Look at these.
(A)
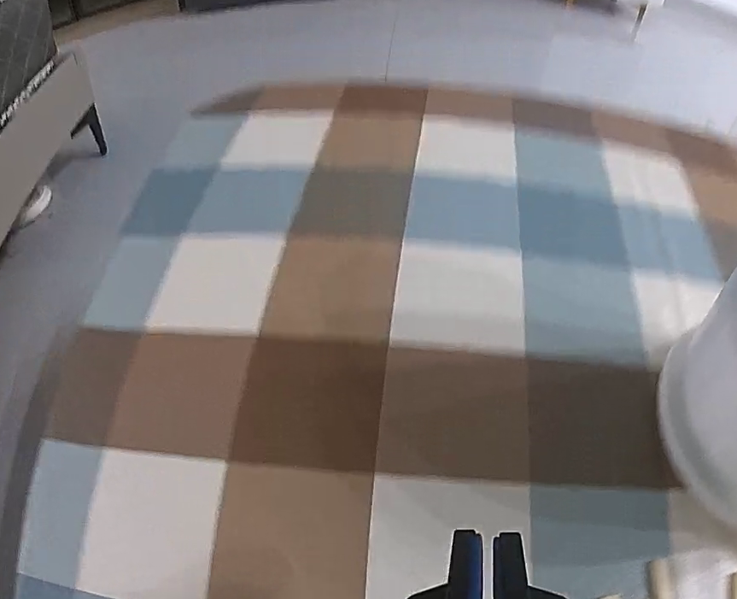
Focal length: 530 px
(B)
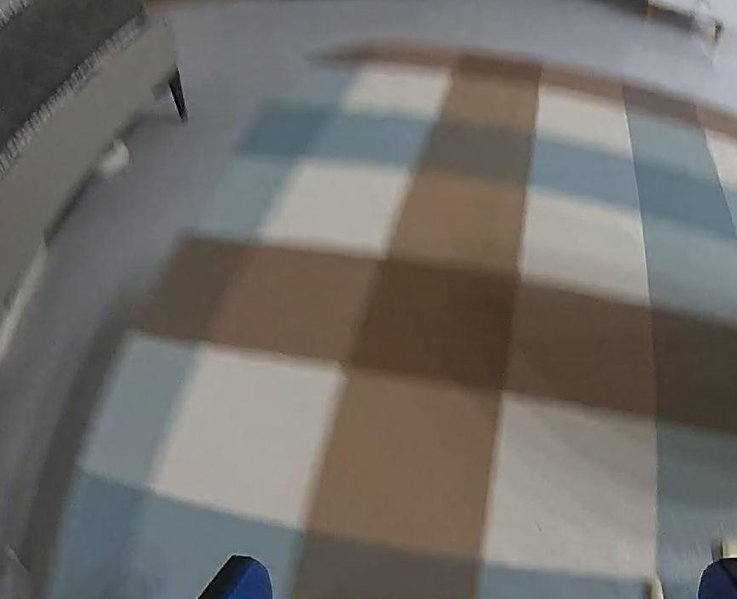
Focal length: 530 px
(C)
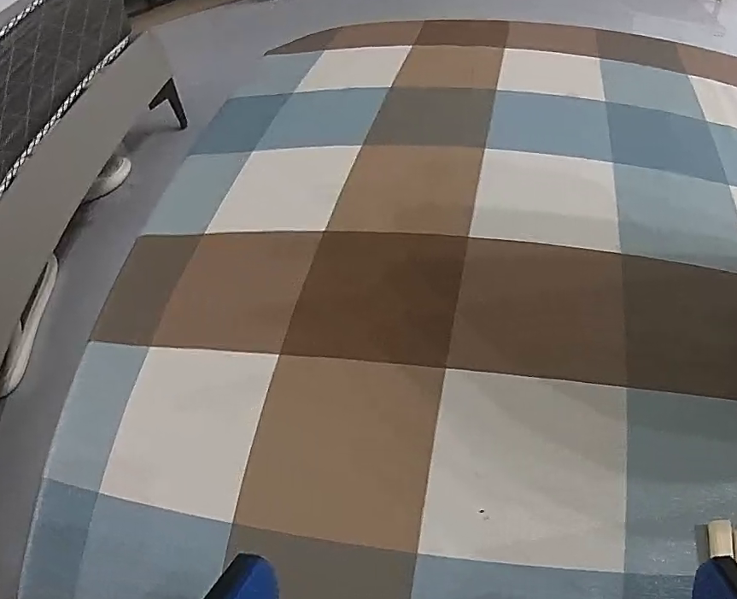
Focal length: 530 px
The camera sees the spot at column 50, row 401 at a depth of 66.8 cm.
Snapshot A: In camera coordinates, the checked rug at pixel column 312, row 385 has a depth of 22.7 cm.
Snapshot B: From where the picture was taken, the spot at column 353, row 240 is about 24.6 cm away.
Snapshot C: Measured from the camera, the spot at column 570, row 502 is 14.2 cm away.
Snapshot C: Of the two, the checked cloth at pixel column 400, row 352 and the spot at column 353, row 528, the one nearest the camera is the spot at column 353, row 528.
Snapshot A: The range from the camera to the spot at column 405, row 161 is 32.4 cm.
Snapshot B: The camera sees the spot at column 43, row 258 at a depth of 79.5 cm.
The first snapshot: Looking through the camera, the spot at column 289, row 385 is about 22.8 cm away.
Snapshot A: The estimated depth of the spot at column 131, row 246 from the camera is 29.0 cm.
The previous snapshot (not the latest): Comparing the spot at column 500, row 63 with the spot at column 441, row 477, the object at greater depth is the spot at column 500, row 63.
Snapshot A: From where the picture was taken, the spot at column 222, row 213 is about 30.1 cm away.
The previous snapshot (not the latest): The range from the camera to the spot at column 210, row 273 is 24.1 cm.
